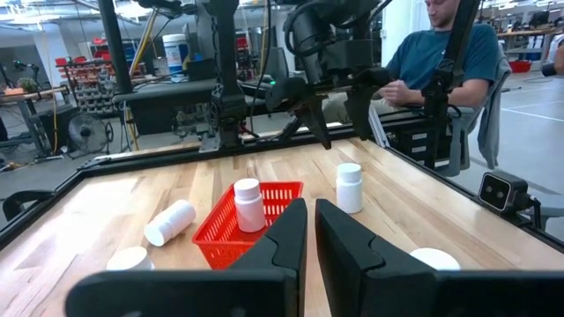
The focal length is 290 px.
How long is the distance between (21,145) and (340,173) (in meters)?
4.546

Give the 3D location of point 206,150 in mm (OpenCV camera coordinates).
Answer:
(-205, -30, 753)

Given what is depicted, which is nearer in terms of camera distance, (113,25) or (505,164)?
(113,25)

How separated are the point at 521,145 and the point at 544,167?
41.5 cm

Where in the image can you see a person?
(421,58)

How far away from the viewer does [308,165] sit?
2.103 ft

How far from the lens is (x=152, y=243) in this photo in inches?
16.90

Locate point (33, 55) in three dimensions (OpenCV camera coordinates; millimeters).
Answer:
(-2990, -1265, 3357)

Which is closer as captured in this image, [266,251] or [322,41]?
[266,251]

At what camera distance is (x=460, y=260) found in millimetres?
345

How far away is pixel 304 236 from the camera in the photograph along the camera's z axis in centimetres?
7.3

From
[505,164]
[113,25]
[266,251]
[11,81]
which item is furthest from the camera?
[11,81]

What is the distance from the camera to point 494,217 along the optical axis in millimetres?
415

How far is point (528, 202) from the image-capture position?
0.394 meters

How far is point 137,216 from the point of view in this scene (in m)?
0.508

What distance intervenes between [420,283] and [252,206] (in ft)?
1.186

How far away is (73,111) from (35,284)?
3.751 meters

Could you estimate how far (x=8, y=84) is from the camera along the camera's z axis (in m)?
3.267
